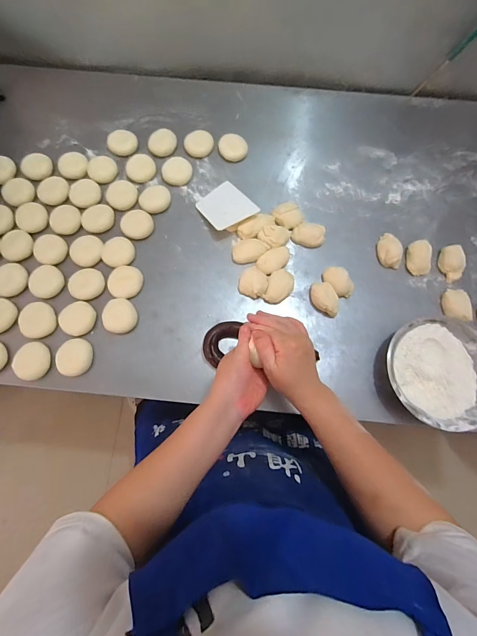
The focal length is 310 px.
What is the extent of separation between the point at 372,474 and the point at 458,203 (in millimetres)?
630

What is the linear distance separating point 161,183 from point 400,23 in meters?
0.604

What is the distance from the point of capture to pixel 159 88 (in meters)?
0.752

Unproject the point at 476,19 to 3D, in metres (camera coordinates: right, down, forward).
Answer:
(0.491, -0.620, 0.637)

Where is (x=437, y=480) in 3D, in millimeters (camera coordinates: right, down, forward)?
(870, 710, 1427)

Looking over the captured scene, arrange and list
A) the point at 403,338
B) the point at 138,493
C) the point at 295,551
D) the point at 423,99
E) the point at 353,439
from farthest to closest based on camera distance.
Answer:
the point at 423,99 > the point at 403,338 > the point at 353,439 > the point at 138,493 > the point at 295,551

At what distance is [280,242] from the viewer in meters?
0.640

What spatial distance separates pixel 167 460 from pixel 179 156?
2.035 feet

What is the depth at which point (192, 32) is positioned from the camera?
2.241 feet

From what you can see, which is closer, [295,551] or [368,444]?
[295,551]

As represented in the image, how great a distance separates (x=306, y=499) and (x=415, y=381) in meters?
0.297

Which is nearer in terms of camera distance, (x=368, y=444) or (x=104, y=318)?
(x=368, y=444)

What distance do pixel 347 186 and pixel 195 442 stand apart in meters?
0.624

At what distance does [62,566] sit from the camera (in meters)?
0.282

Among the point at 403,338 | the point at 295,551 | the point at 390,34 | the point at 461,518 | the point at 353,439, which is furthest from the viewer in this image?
the point at 461,518

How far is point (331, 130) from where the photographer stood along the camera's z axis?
2.388 ft

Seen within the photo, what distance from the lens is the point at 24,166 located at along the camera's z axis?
0.657 metres

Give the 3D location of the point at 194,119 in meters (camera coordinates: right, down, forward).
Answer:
(-0.107, -0.476, 0.720)

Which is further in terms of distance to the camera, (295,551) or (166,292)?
(166,292)

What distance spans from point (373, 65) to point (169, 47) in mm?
481

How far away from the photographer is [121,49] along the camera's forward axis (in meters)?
0.708

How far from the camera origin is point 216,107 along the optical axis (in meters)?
0.745

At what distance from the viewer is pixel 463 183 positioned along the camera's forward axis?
716 millimetres
